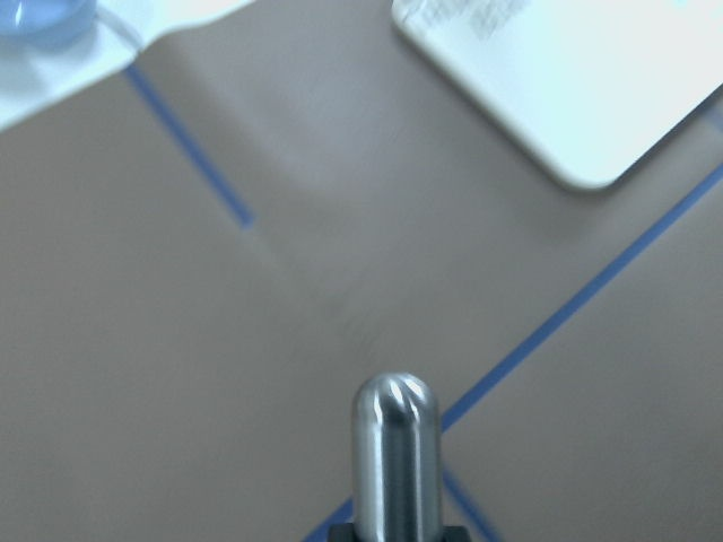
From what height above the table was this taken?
37 centimetres
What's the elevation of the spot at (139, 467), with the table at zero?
0 centimetres
